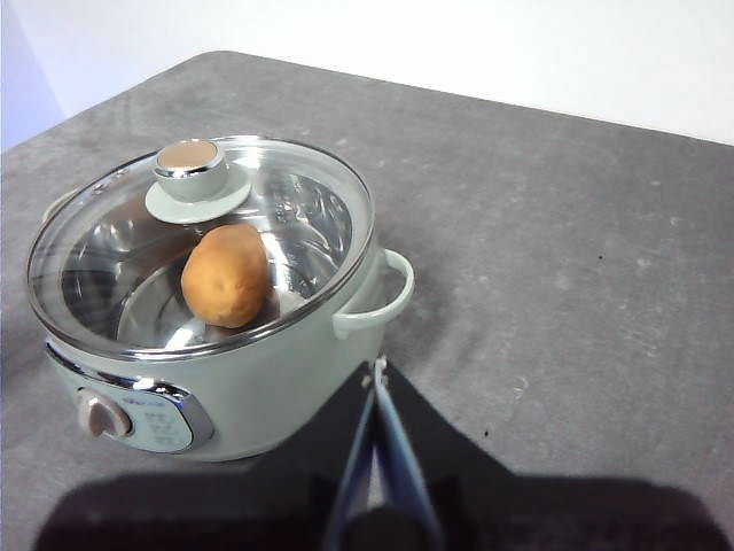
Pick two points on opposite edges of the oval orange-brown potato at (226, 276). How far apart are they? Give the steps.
Actual size ≈ 6.7 cm
Opposite edges: (182, 284), (270, 270)
Size in pixels = √((270 − 182)² + (284 − 270)²) = 89 px
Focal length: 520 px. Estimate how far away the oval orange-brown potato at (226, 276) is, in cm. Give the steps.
Depth = focal length × actual size / size in pixels = 520 × 6.7 / 89 = 39.1 cm
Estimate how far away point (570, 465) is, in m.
0.371
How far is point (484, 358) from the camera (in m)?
0.443
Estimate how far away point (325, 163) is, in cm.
42.4
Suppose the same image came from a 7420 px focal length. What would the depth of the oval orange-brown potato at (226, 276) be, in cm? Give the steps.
Depth = focal length × actual size / size in pixels = 7420 × 6.7 / 89 = 558.6 cm
